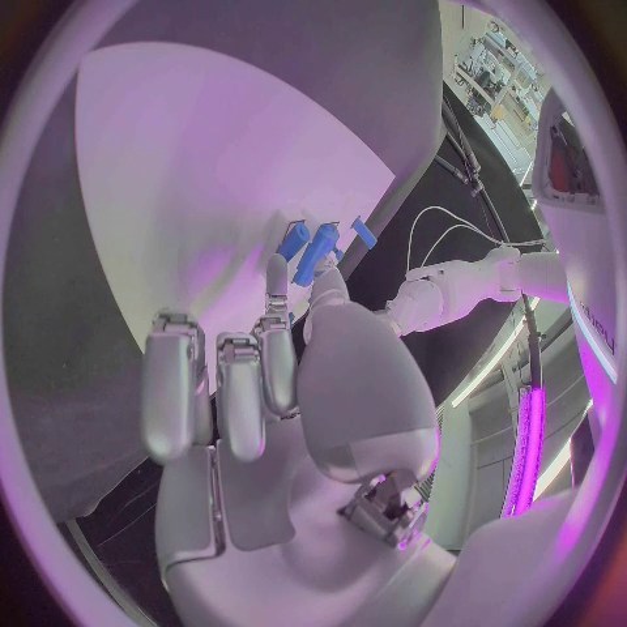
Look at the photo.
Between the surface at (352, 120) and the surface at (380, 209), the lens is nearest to the surface at (352, 120).
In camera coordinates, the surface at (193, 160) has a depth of 5.3 cm.
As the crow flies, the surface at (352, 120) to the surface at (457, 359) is 110.4 cm.
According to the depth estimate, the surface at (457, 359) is 77.2 cm from the camera.
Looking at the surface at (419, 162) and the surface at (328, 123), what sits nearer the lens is the surface at (328, 123).
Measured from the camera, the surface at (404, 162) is 25.6 cm away.
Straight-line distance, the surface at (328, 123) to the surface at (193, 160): 8.7 cm.
